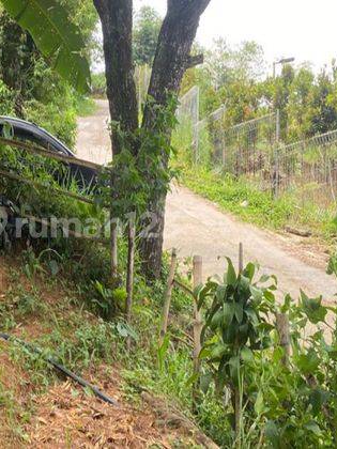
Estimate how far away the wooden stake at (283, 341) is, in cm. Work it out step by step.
Endpoints: (280, 312), (288, 364)
Actual span ≈ 29.2 cm
Span in pixels = √((288 − 280)² + (364 − 312)²) = 53 px
Focal length ≈ 620 px
Distance from the camera = focal length × actual span / span in pixels = 620 × 29.2 / 53 = 341.6 cm
